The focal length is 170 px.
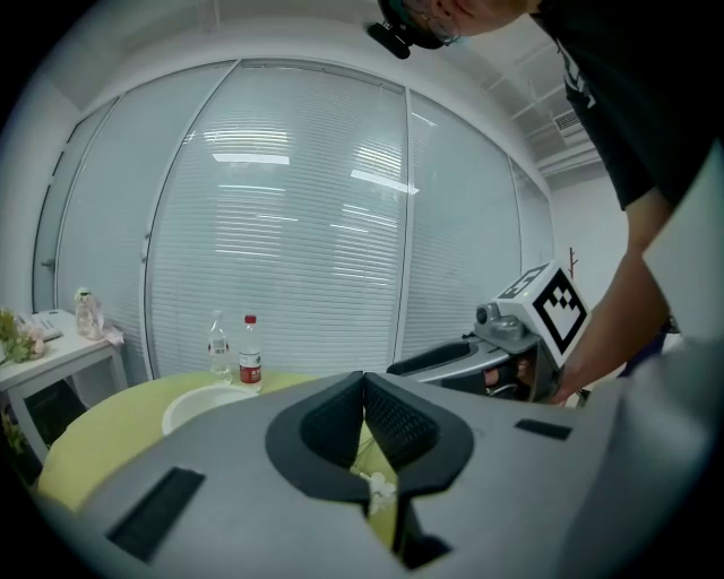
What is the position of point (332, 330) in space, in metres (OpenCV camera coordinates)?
(-0.120, 0.173, 0.669)

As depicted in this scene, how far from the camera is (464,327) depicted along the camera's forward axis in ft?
2.901

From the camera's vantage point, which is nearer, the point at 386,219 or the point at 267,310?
the point at 267,310

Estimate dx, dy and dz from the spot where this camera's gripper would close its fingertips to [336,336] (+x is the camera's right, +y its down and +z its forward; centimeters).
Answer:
(-11.1, 14.4, 56.6)

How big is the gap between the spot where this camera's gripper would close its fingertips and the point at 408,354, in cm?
75.1

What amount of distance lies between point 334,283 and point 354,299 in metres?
0.105

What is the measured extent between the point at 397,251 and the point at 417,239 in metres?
0.129

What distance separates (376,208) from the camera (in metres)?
0.707

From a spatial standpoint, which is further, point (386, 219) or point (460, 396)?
point (386, 219)

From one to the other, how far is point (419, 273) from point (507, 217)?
99.2 cm

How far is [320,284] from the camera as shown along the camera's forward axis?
0.650 metres

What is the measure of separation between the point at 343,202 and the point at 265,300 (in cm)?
49.7

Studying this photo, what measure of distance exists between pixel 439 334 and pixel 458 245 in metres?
0.490

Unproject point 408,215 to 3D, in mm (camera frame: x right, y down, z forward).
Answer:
(220, -341, 750)

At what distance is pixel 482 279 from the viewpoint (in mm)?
919

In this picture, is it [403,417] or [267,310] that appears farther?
[267,310]

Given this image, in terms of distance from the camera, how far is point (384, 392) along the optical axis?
83 mm

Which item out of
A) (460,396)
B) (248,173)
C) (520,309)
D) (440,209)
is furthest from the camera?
(440,209)

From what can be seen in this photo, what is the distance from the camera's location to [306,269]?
0.631 metres

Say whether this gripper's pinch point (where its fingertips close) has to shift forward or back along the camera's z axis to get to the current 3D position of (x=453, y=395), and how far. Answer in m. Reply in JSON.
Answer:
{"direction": "back", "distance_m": 0.045}

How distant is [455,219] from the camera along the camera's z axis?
0.842 m

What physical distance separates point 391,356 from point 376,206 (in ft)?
2.254

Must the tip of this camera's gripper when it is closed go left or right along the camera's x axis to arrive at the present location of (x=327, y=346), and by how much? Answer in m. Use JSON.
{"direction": "left", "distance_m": 0.148}

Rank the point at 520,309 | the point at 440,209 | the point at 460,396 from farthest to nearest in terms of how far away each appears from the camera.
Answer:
1. the point at 440,209
2. the point at 520,309
3. the point at 460,396

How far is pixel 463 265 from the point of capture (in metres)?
0.864

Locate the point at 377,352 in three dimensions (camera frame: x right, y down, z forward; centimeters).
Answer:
(6.8, 28.7, 73.0)

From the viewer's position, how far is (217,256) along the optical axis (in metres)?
0.526
